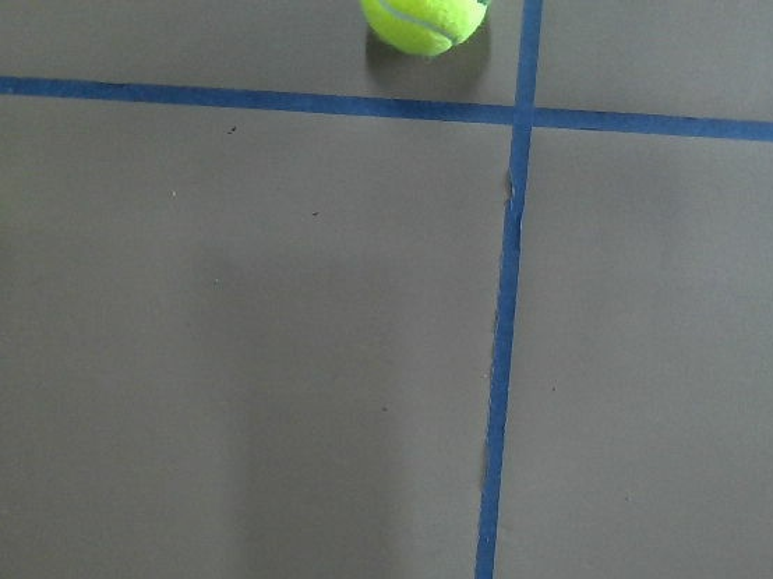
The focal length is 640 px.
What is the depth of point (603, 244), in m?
0.351
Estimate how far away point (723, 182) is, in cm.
34.6
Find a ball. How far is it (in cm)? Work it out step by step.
Position in the image: (423, 21)
Endpoints: (370, 28), (479, 28)
Apparent size = 479 − 370 = 109 px
Actual size ≈ 5.3 cm
Depth = focal length × actual size / apparent size = 640 × 5.3 / 109 = 31.1 cm
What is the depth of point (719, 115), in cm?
34.4
